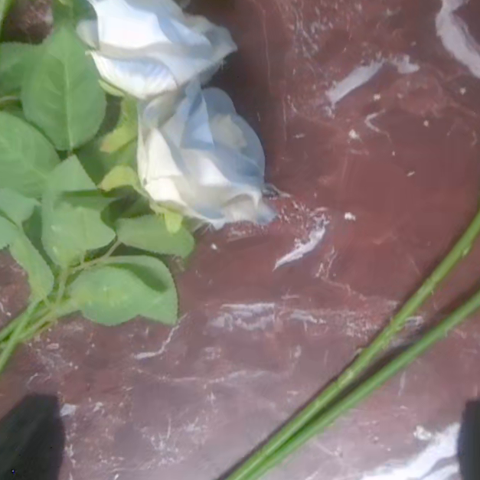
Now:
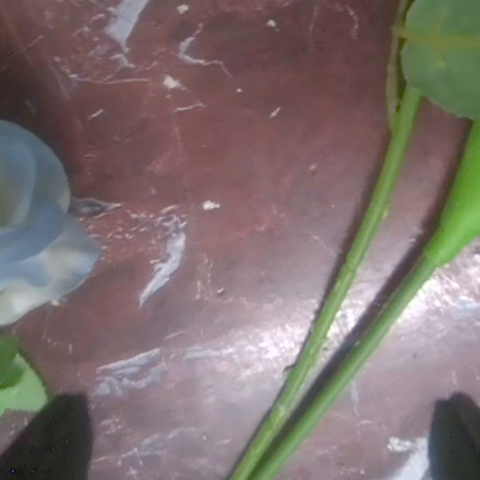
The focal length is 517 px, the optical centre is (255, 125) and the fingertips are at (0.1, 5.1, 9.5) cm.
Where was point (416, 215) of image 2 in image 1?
out of view
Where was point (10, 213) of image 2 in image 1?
[252, 158]
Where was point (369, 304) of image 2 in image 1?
[432, 315]
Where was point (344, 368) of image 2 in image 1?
[402, 358]
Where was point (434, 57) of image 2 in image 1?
out of view
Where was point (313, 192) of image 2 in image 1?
[418, 230]
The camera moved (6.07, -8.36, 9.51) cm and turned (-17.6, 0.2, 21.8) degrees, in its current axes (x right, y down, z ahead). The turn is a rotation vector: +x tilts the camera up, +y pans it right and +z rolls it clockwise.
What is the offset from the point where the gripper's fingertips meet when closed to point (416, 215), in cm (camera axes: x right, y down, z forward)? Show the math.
Match in image 1: out of view, so can't triangulate
Estimated depth ~ 16.0 cm
Right of the camera ~ 5.0 cm
Down from the camera ~ 2.6 cm
From the fingertips = (right, down, depth) - fingertips = (5.0, 2.6, 16.0) - (0.1, 5.1, 9.5) = (4.9, -2.5, 6.5) cm
Between the fingers? no
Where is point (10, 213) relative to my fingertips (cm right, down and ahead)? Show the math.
Match in image 1: (252, 158)
Lens distortion: small
Corrected for the turn = (252, 158) rotated by (17.6, -0.2, -21.8) degrees = (232, 0)
Parallax in x = 232 - 10 = 222 px
Pixels from centre = 232 - 255 = -23 px
Depth = (focal length * move right - pixels from centre * move ahead) / parallax = (517 * 6.07 - (-23) * 9.51) / 222 = (3138.19 - (-218.73)) / 222 = 3356.92 / 222 = 15.1 cm
Right of the camera ~ -7.2 cm
Down from the camera ~ 2.4 cm
From the fingertips = (right, down, depth) - fingertips = (-7.2, 2.4, 15.1) - (0.1, 5.1, 9.5) = (-7.3, -2.7, 5.6) cm
Between the fingers? no
